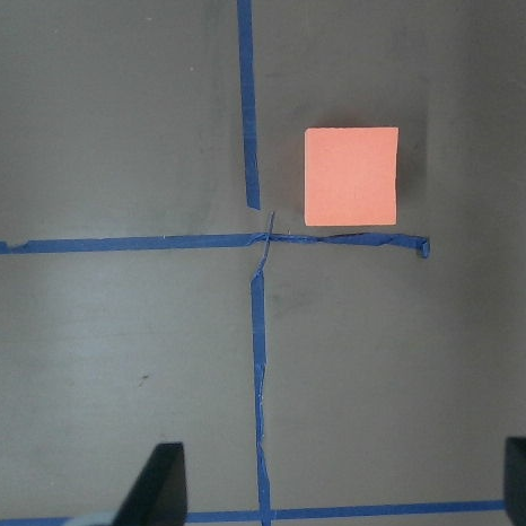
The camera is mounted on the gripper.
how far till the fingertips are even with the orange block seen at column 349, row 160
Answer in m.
0.18 m

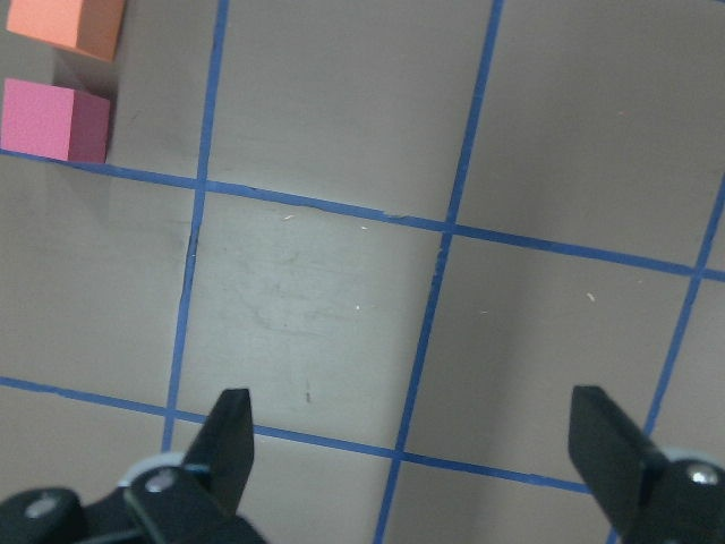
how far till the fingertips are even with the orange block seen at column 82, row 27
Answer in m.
0.31 m

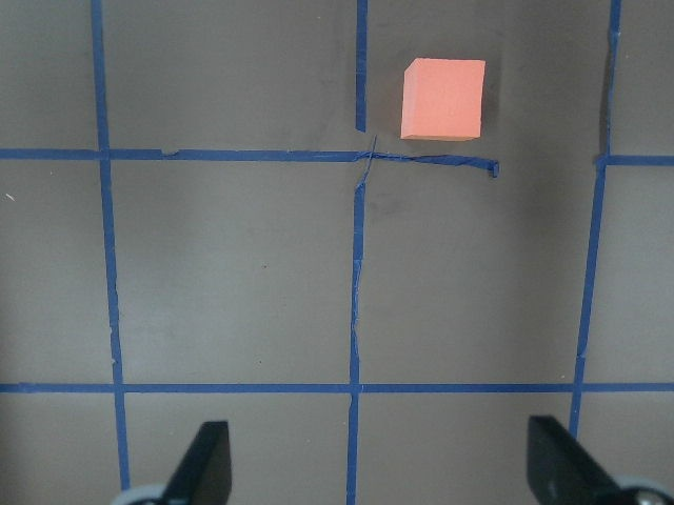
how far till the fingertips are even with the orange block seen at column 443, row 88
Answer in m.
0.26 m

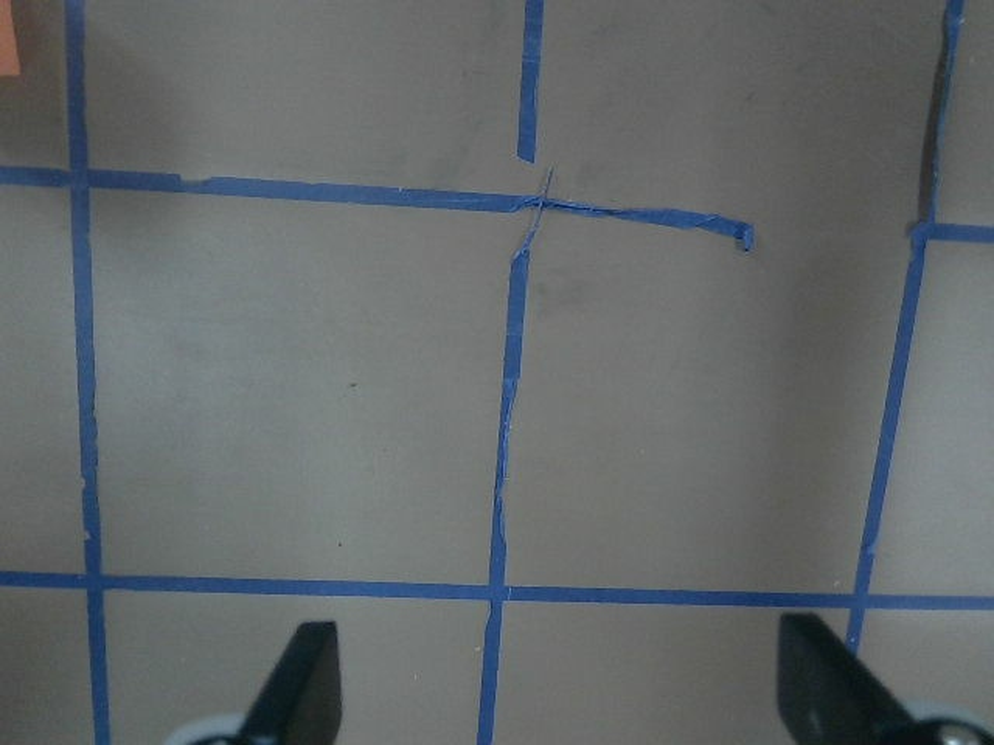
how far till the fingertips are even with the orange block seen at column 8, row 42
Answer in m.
0.23 m

